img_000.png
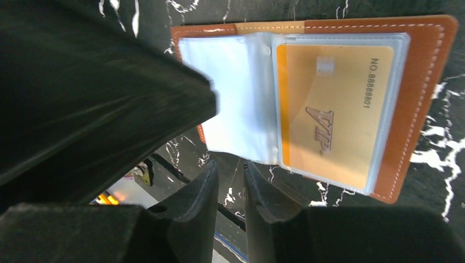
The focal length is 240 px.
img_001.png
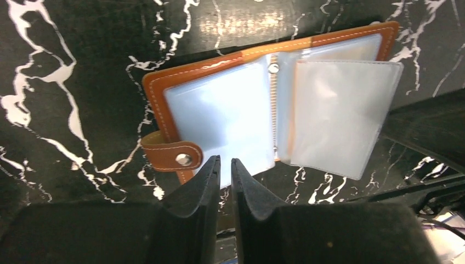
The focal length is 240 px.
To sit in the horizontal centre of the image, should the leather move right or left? Right.
